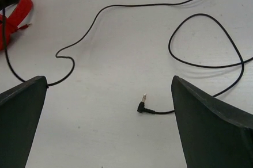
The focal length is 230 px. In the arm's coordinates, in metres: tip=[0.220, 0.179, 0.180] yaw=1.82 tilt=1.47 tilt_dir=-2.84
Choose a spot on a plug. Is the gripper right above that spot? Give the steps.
Plug: at (142, 107)
Going straight down, the gripper lands at: (174, 138)
Offset right in the image: about -0.037 m
Offset up in the image: about 0.044 m
Image right, in the arm's axes = (cos(yaw), sin(yaw)) = (cos(1.82), sin(1.82)) = (-0.247, 0.969)
Image up, in the arm's axes = (-sin(yaw), cos(yaw)) = (-0.969, -0.247)
Move = offset right * image right + offset up * image up = -0.037 * (-0.247, 0.969) + 0.044 * (-0.969, -0.247) = (-0.033, -0.047) m
New position = tip + move = (0.220, 0.179) + (-0.033, -0.047) = (0.187, 0.132) m
Length of the move = sqrt((-0.033)^2 + (-0.047)^2) = 0.057 m
Lined up (within 0.02 m)? 0.057 >= 0.02, so no
